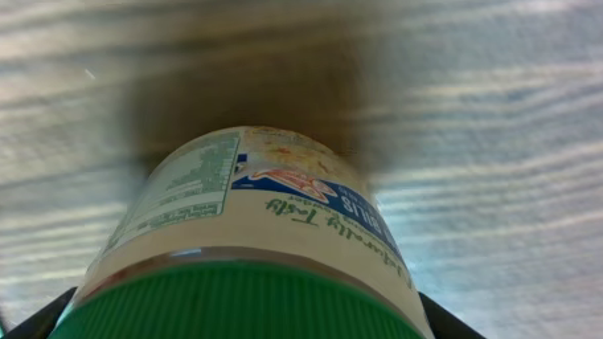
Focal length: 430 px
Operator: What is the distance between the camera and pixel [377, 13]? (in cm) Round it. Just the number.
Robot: 10
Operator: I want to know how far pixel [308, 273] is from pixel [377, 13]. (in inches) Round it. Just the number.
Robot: 3
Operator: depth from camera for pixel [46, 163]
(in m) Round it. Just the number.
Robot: 0.12
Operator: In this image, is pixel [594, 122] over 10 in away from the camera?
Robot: no
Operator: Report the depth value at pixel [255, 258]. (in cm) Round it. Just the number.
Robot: 6
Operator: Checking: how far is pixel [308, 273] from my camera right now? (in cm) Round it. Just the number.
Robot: 6
